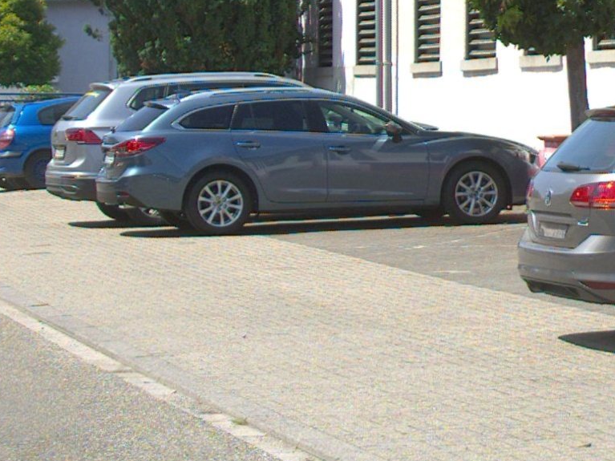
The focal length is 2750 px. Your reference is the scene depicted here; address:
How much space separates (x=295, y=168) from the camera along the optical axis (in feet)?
93.1

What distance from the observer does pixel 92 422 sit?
13014 mm

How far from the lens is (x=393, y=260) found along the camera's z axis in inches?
922

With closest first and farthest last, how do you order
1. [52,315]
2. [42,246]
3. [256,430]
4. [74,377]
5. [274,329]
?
[256,430] < [74,377] < [274,329] < [52,315] < [42,246]

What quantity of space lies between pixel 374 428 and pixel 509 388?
1.70 meters

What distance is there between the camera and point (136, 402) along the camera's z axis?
1389 cm

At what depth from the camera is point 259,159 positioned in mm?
28342

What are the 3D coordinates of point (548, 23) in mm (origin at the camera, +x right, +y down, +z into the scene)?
(2452, -2096, 27976)

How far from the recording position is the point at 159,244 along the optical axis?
2604 cm

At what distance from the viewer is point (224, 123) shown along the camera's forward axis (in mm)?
27939

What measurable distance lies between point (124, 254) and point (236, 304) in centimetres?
591

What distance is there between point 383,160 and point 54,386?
46.6 ft

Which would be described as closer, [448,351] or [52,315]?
[448,351]

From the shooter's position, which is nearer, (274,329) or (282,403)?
(282,403)

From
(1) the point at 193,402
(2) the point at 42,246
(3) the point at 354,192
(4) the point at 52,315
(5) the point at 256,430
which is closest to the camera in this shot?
(5) the point at 256,430

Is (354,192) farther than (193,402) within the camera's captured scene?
Yes

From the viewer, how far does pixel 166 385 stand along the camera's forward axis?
14824mm

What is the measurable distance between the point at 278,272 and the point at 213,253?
2.43 metres

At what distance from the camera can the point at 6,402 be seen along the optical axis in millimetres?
13864

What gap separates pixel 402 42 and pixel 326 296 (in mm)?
19819

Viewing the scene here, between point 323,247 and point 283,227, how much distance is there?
10.4 ft

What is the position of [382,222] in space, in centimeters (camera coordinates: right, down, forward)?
(79, -9, 2911)

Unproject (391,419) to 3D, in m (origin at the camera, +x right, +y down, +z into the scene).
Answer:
(0.39, 0.88, 12.89)
